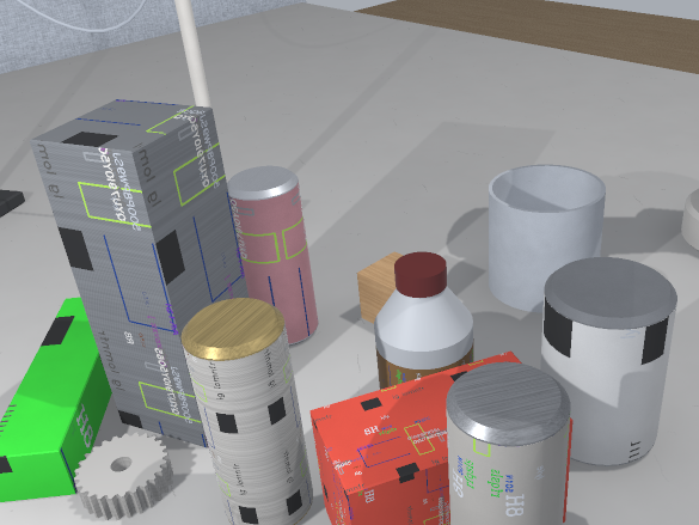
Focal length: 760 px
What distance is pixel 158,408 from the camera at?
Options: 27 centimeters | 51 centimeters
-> 51 centimeters
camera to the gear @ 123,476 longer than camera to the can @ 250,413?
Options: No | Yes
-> Yes
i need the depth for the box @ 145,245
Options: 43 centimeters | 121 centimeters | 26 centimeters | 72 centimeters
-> 43 centimeters
